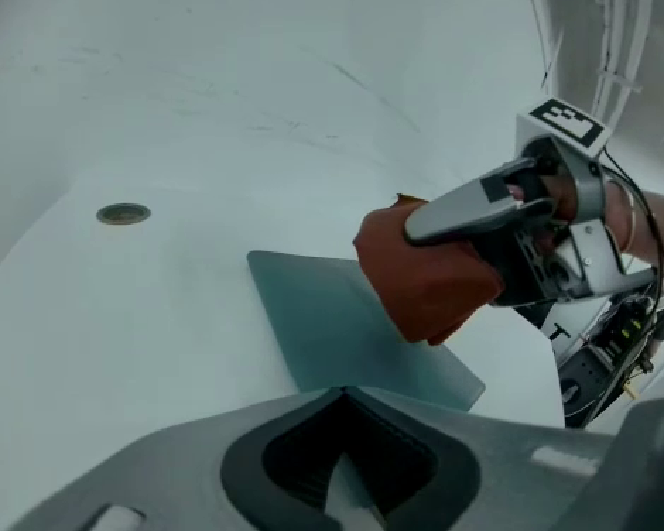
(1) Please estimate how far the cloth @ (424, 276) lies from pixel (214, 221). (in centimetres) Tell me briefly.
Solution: Somewhere around 27.2 cm.
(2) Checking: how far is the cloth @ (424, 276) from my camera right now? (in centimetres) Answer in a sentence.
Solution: The cloth @ (424, 276) sits about 12.6 cm away.
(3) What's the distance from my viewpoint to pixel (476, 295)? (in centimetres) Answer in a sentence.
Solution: I'd say 10.8 cm.
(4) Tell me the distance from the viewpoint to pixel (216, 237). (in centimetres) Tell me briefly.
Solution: 23.9 cm.
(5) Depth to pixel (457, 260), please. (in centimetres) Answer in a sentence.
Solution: Pixel (457, 260) sits about 11.9 cm away.
